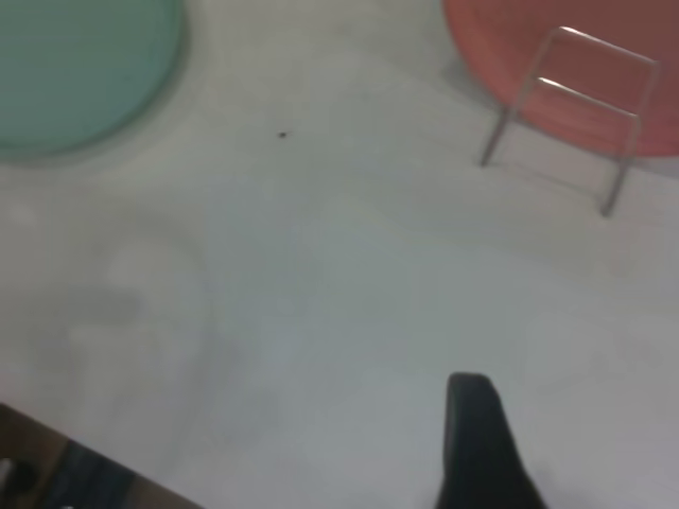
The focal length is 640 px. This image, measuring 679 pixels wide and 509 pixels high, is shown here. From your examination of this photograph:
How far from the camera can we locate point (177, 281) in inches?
17.17

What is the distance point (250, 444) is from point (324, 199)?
169 millimetres

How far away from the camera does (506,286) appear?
411 millimetres

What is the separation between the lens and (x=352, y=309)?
1.365ft

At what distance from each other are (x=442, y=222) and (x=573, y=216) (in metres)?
0.08

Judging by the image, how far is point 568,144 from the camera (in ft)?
1.45

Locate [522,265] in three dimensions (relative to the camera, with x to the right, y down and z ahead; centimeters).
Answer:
(12.1, 0.4, 41.5)

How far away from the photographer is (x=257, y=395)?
1.322ft

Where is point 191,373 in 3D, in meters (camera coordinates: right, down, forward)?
(-0.091, 0.073, 0.412)

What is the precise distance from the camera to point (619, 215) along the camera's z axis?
1.377 feet

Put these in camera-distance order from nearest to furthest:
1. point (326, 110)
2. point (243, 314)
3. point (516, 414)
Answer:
point (516, 414)
point (243, 314)
point (326, 110)

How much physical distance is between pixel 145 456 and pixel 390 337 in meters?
0.17

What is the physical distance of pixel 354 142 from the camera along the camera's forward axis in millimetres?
460

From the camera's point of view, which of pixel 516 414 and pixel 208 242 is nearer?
pixel 516 414

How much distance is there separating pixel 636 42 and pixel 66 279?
0.40 metres

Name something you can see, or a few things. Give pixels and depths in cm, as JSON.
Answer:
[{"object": "rack", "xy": [568, 117], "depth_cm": 43.7}]

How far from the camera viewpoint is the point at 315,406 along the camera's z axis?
396mm

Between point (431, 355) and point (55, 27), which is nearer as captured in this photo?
point (431, 355)
